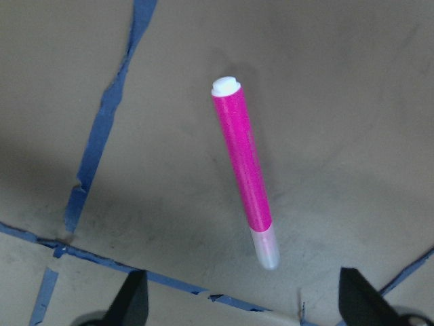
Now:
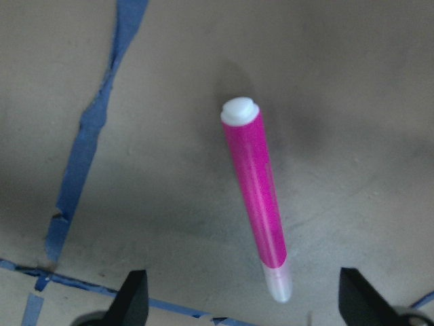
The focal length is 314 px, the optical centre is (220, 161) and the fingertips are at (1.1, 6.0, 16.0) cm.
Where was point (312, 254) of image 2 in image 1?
[295, 223]
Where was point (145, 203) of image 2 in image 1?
[150, 174]
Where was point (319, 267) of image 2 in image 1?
[301, 237]
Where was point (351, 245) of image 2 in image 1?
[328, 214]
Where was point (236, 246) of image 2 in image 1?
[228, 217]
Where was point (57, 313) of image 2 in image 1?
[69, 289]
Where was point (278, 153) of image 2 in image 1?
[259, 127]
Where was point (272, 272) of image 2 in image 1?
[260, 237]
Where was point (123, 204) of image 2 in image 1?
[132, 175]
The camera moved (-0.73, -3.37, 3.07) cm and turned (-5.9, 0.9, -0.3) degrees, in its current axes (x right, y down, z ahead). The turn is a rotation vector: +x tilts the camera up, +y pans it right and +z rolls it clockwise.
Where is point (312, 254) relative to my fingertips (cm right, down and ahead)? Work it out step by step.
Same point in image 1: (295, 223)
Lens distortion: small
Without the rotation = (295, 223) rotated by (5.9, -0.9, 0.3) degrees = (288, 190)
Disparity in y = 190 − 254 = -64 px
Pixels from centre = 190 − 161 = 29 px
Depth = (focal length × move down − pixels from centre × move ahead) ÷ disparity = (314 × (-3.37) − 29 × 3.07) ÷ (-64) = (-1058.18 − 89.03) ÷ (-64) = -1147.21 ÷ (-64) = 17.9 cm
Right of the camera = (x − centre x) × depth ÷ focal length = (312 − 220) × 17.9 ÷ 314 = 5.2 cm
Down from the camera = (y − centre y) × depth ÷ focal length = (254 − 161) × 17.9 ÷ 314 = 5.3 cm
Offset = (right, down, depth) − fingertips = (5.2, 5.3, 17.9) − (1.1, 6.0, 16.0) = (4.1, -0.7, 1.9) cm
Is that point where the fingertips would close? no
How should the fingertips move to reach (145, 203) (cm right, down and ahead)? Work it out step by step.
Same point in image 1: (150, 174)
Lens distortion: small
Without the rotation = (150, 174) rotated by (5.9, -0.9, 0.3) degrees = (145, 141)
Disparity in y = 141 − 203 = -62 px
Pixels from centre = 141 − 161 = -20 px
Depth = (focal length × move down − pixels from centre × move ahead) ÷ disparity = (314 × (-3.37) − (-20) × 3.07) ÷ (-62) = (-1058.18 − (-61.4)) ÷ (-62) = -996.78 ÷ (-62) = 16.1 cm
Right of the camera = (x − centre x) × depth ÷ focal length = (145 − 220) × 16.1 ÷ 314 = -3.8 cm
Down from the camera = (y − centre y) × depth ÷ focal length = (203 − 161) × 16.1 ÷ 314 = 2.2 cm
Offset = (right, down, depth) − fingertips = (-3.8, 2.2, 16.1) − (1.1, 6.0, 16.0) = (-4.9, -3.8, 0.1) cm
Is that point where the fingertips would close? no
